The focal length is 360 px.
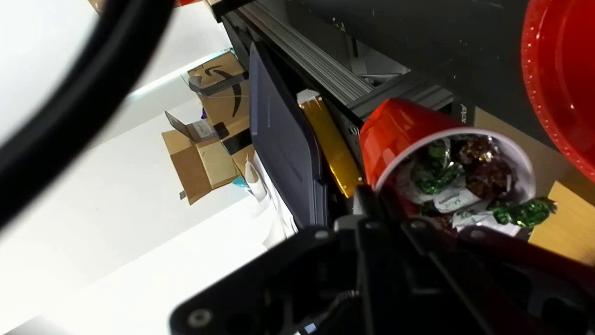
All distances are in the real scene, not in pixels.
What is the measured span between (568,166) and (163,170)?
152.1 centimetres

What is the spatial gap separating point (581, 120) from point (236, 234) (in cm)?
178.1

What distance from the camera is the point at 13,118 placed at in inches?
55.10

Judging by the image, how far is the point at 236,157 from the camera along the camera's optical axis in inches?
42.39

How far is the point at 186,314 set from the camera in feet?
0.283

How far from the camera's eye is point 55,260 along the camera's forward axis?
1612 mm

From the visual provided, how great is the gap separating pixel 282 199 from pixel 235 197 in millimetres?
988

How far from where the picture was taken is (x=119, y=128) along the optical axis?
146.1 cm

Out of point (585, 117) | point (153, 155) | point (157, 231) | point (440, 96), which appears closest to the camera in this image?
point (585, 117)

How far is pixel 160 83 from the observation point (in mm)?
1406

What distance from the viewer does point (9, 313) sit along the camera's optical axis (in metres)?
1.636

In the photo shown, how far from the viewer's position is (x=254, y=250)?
1989 millimetres

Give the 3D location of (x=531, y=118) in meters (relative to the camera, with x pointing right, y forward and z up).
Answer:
(0.214, 0.325, 0.045)

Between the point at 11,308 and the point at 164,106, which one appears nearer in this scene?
the point at 164,106

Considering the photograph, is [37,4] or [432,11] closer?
[432,11]

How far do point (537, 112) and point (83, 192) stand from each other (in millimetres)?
1665

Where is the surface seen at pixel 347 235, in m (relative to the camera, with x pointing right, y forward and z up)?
(0.018, 0.129, -0.024)

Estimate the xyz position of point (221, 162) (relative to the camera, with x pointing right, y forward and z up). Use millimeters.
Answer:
(-237, 1143, 17)

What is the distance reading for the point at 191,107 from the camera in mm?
1431

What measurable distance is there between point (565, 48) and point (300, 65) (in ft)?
1.561

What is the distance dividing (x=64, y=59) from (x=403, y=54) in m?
1.368

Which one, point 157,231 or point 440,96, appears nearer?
point 440,96

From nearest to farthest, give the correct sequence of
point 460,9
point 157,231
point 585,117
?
point 585,117 → point 460,9 → point 157,231
